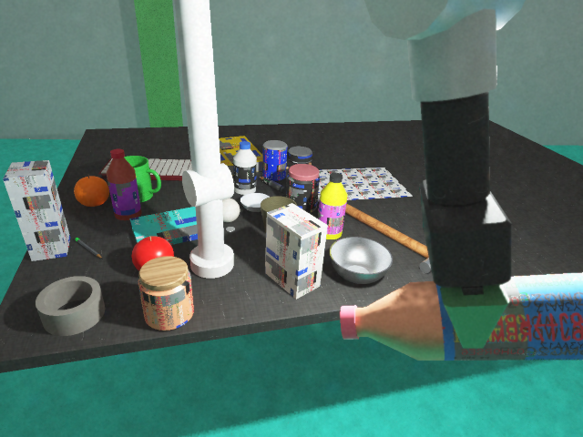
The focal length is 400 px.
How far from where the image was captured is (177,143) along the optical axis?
4.800 ft

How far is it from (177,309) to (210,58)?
0.42 m

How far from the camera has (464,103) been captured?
0.840 ft

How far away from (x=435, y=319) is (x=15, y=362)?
0.67 metres

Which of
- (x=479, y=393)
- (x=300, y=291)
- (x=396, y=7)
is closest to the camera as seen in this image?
(x=396, y=7)

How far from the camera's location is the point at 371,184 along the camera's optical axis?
4.151ft

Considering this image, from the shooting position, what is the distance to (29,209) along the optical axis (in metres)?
0.80

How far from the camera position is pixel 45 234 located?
83.1 cm

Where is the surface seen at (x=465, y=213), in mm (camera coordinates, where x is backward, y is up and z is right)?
(-276, 3, 120)

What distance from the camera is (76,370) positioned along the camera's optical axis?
1.45m

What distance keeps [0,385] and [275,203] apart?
120.0 cm

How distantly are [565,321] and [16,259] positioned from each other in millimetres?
2273

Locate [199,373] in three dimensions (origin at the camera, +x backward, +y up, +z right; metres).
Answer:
(-1.469, -0.568, -0.338)

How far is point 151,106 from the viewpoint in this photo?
2596 mm

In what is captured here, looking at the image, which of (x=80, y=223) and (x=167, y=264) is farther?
(x=80, y=223)

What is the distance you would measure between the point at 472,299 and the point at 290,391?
1290 mm

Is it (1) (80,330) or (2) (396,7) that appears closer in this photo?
(2) (396,7)

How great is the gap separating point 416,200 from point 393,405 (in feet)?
2.42

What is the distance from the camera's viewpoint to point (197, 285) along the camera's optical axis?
0.82 m

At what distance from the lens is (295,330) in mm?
1675

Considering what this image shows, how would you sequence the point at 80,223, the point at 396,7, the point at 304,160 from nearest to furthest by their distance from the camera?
the point at 396,7, the point at 80,223, the point at 304,160

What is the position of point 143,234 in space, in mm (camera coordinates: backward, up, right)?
(-934, -37, -344)

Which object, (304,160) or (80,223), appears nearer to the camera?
(80,223)
